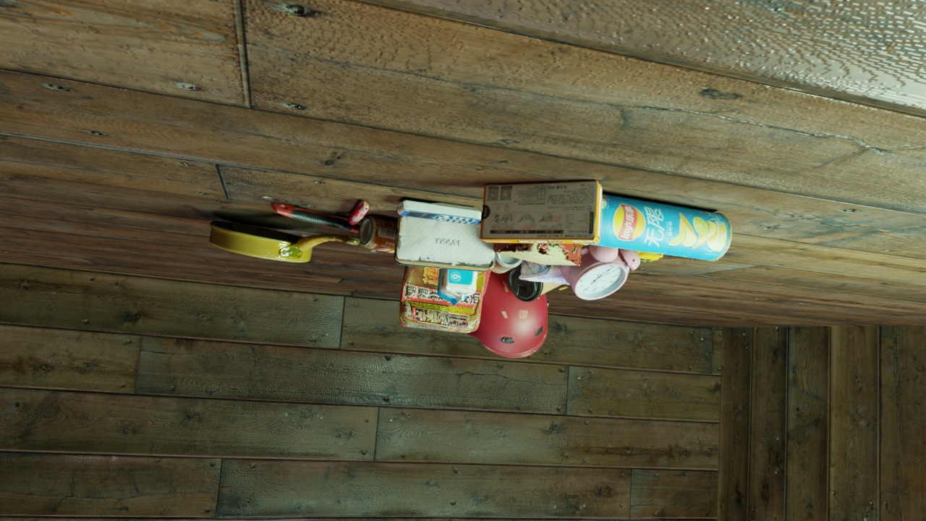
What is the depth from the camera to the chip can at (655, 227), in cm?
89.4
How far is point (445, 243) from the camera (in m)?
1.083
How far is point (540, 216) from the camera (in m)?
0.831
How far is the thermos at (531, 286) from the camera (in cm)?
143.4
